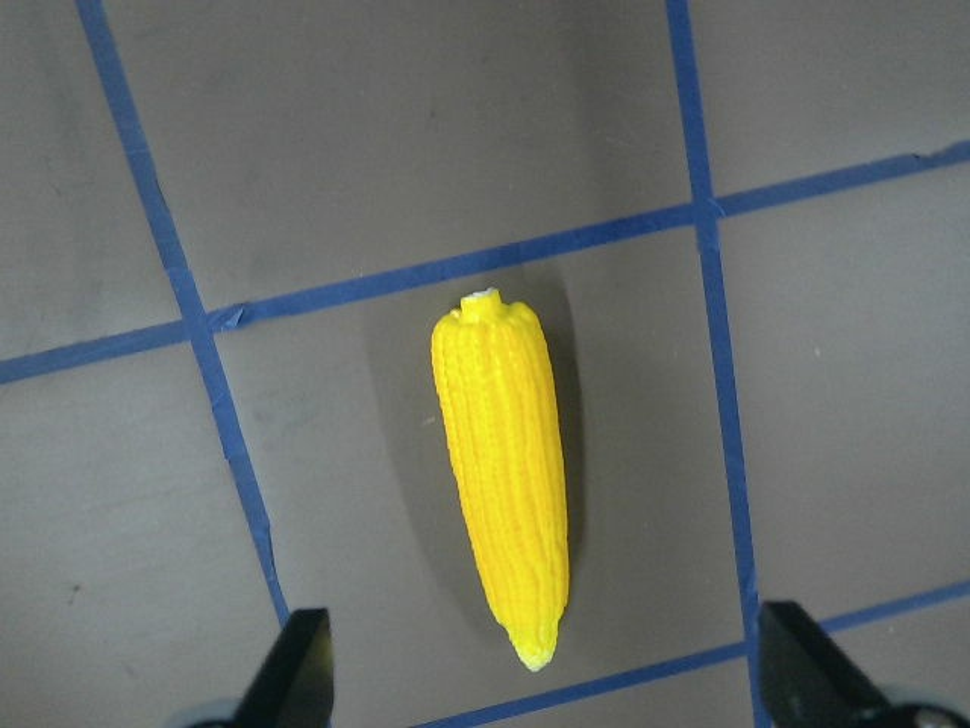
How much jaw opening does the corn at pixel (500, 484) require? Round it. Answer: 5 centimetres
